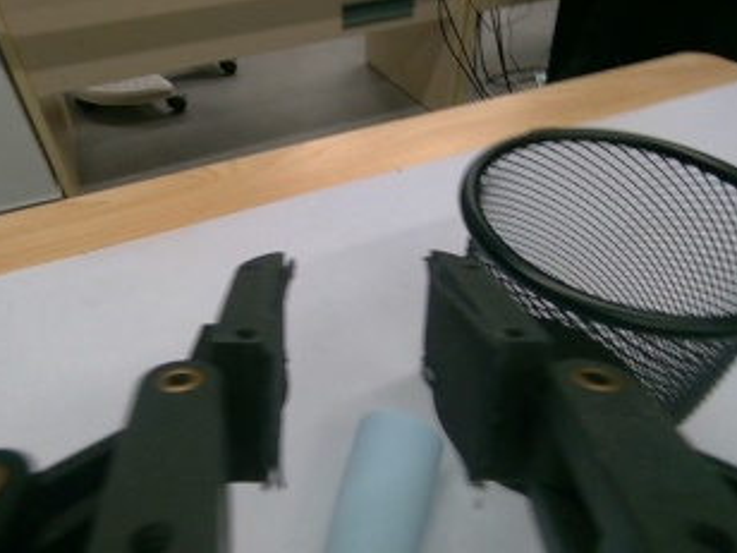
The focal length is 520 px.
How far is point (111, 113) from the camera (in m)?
1.772
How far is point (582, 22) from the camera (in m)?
1.167
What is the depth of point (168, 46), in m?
1.225
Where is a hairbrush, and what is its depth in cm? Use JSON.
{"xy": [386, 487], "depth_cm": 16.7}
